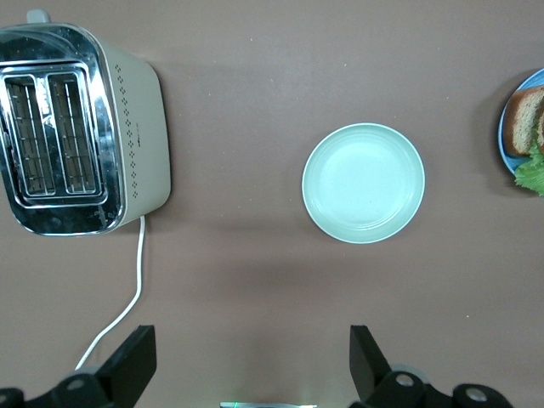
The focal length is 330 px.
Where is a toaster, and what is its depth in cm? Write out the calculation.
Pixel: (89, 88)
Edges: (84, 29), (84, 234)
Apparent size = 234 − 29 = 205 px
Real size ≈ 23.9 cm
Depth = focal length × real size ÷ apparent size = 330 × 23.9 ÷ 205 = 38.5 cm
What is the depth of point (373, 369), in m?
0.114
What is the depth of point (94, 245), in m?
0.610
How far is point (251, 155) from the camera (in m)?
0.563
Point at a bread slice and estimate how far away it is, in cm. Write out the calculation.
Pixel: (524, 108)
Edges: (513, 156), (529, 89)
Apparent size = √((529 − 513)² + (156 − 89)²) = 69 px
Real size ≈ 9.8 cm
Depth = focal length × real size ÷ apparent size = 330 × 9.8 ÷ 69 = 46.9 cm
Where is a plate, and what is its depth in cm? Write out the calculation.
Pixel: (363, 178)
Edges: (319, 227), (407, 139)
Apparent size = √((407 − 319)² + (227 − 139)²) = 124 px
Real size ≈ 20.0 cm
Depth = focal length × real size ÷ apparent size = 330 × 20.0 ÷ 124 = 53.2 cm
